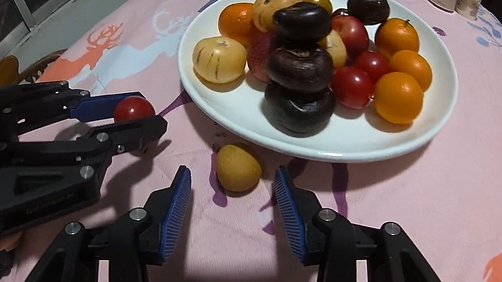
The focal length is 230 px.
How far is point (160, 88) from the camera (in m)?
0.210
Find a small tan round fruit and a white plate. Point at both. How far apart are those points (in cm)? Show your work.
Small tan round fruit: pixel (237, 164), depth: about 12.4 cm
White plate: pixel (352, 136), depth: about 13.6 cm
Difference across the image: about 7.8 cm
Depth difference = 13.6 - 12.4 = 1.2 cm
Total distance = sqrt(difference across the image^2 + depth difference^2) = sqrt(7.8^2 + 1.2^2) = 7.9 cm
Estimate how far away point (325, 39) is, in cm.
14.4
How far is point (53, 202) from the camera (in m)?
0.065
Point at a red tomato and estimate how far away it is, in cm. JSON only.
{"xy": [132, 107], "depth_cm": 14.1}
